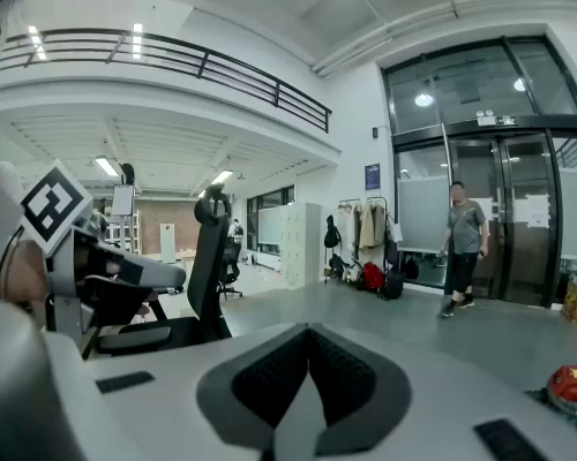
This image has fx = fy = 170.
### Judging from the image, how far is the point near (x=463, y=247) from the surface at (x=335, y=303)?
1.86 m.

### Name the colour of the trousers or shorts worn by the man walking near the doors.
Black

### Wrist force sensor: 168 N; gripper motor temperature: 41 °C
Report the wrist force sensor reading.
The wrist force sensor reads 168 N.

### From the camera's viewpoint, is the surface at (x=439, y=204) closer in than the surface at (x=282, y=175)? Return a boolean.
True

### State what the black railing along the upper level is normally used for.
Keeping people from falling

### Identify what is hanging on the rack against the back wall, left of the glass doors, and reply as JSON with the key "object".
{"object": "clothes"}

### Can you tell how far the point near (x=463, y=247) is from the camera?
1.52 m.

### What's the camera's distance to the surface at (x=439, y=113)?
2.04 m.

